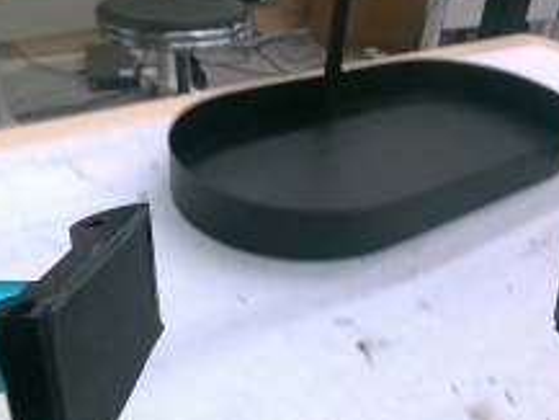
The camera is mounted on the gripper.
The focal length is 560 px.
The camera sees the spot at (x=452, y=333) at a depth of 233 millimeters.
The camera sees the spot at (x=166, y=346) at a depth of 222 millimeters.
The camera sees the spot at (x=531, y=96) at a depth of 419 millimeters.
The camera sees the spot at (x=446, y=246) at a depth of 286 millimeters.
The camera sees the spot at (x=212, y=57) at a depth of 2423 millimeters.
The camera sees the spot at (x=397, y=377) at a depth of 212 millimeters.
